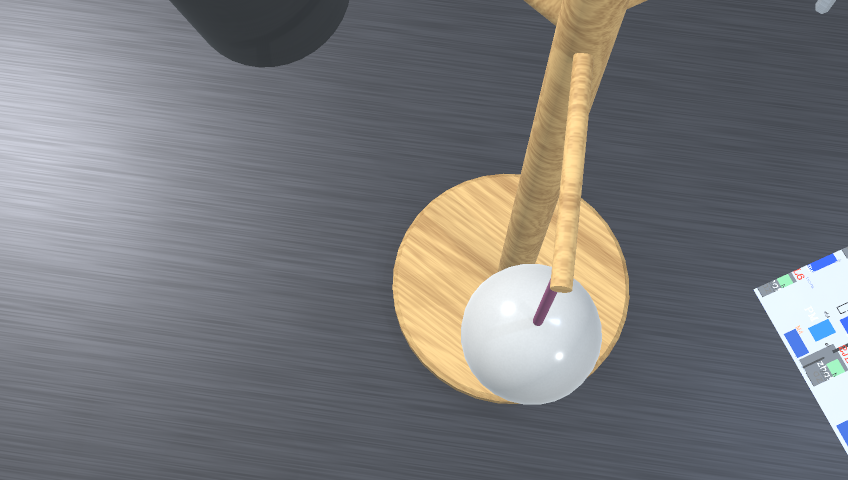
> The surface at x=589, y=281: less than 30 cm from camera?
no
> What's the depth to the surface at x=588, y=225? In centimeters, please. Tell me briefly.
64.0 cm.
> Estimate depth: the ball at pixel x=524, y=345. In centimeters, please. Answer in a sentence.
It's about 37.8 cm away.
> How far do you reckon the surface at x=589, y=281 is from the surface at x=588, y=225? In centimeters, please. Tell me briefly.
~3.7 cm
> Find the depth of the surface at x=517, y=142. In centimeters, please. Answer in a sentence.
I'd estimate 67.3 cm.
